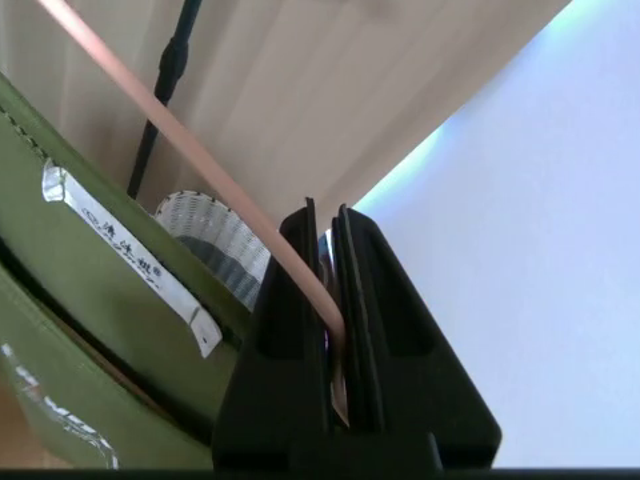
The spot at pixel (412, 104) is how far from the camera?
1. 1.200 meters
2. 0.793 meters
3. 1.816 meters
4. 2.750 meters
1
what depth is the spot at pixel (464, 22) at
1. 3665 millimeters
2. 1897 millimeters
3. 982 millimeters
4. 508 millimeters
3
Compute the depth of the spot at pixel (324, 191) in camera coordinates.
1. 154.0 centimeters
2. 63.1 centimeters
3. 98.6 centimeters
1
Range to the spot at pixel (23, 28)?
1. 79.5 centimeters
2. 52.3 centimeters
1
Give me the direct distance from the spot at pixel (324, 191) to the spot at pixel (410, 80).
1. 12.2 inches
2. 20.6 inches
2
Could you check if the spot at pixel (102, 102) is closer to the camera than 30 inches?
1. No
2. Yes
1
